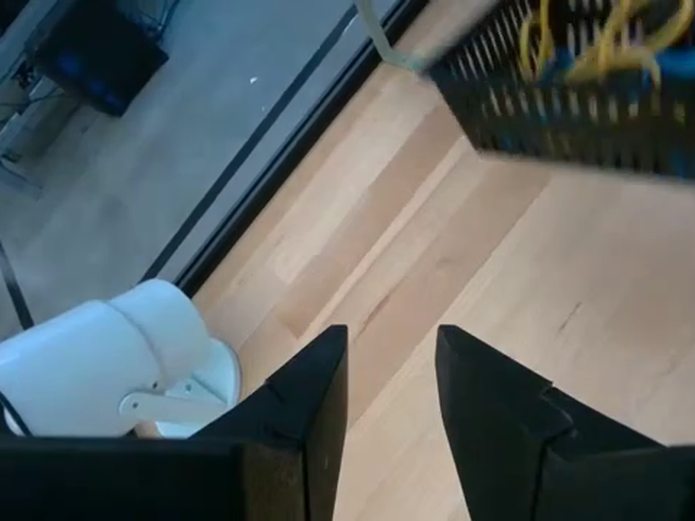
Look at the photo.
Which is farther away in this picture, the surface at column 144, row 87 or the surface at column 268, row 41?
the surface at column 144, row 87
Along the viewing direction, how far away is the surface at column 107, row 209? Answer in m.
2.23 metres
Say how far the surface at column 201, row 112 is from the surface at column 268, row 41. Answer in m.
0.44 metres
